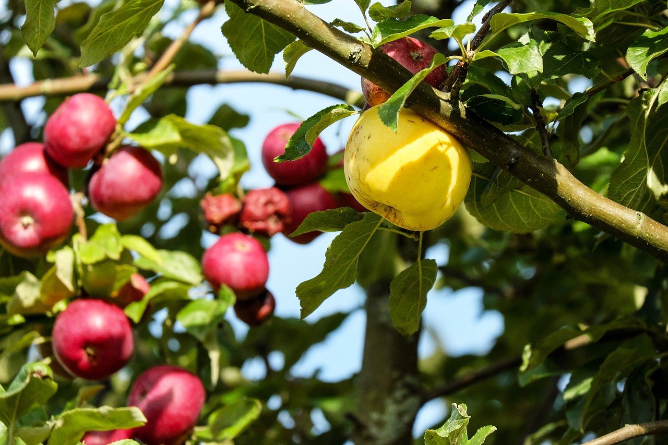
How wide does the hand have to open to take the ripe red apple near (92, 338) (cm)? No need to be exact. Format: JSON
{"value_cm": 6}
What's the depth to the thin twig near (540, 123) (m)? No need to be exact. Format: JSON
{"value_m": 0.59}
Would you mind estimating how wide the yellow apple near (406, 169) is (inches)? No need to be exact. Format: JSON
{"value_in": 3}
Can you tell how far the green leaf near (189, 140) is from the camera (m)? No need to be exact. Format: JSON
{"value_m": 0.84}
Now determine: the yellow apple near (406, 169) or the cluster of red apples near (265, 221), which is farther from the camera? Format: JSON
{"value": "cluster of red apples"}
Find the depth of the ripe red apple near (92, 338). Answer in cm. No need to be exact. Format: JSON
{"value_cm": 75}
